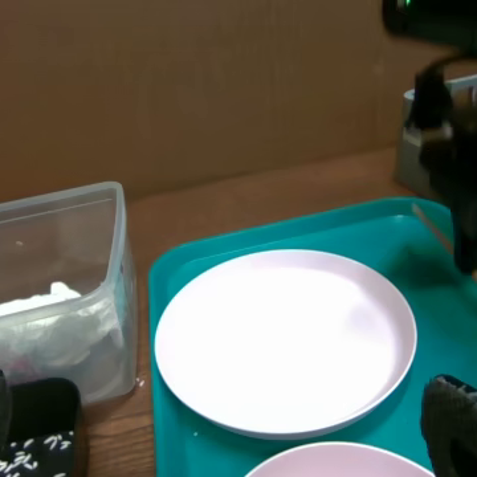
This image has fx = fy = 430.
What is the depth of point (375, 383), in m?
0.275
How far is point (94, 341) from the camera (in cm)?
26.9
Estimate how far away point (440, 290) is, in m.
0.347
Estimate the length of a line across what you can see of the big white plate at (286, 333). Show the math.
Real size ≈ 18.0 cm
Edges: (155, 344), (415, 344)
Size in the image = 415 - 155 = 260 px
